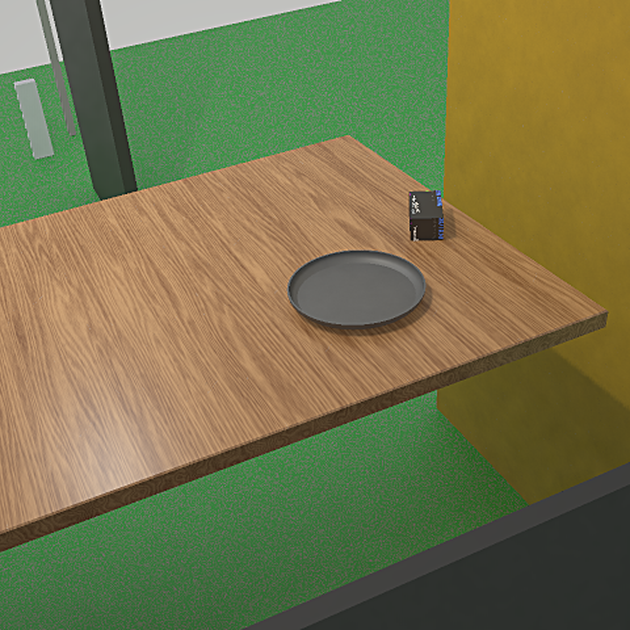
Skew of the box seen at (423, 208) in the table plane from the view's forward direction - 6°
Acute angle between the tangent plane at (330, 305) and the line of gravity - 90°
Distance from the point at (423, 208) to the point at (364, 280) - 18.1 cm
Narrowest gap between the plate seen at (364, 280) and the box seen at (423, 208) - 7.7 cm
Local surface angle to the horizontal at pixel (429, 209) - 0°
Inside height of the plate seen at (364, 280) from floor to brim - 1.5 cm
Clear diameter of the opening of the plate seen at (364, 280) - 19.2 cm
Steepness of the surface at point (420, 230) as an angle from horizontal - 90°
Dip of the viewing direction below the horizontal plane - 35°
